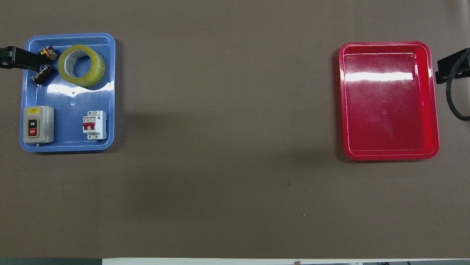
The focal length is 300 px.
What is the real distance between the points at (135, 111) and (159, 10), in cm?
31.1
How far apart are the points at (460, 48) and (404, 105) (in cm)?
24.8
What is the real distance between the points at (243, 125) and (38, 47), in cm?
63.1
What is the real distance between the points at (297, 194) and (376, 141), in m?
0.271
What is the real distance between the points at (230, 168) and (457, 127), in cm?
66.2
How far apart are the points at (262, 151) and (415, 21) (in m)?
0.597
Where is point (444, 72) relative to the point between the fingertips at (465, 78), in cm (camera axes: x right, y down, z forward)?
-7.5, -0.3, -5.5
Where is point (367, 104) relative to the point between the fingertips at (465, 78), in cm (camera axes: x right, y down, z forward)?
0.0, 3.9, 35.8
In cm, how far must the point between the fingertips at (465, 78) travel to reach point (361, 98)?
36.2
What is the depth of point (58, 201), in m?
0.818
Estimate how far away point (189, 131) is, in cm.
84.9
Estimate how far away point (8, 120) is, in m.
0.851
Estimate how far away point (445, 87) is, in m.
0.862
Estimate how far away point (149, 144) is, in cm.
84.6
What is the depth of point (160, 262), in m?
0.813
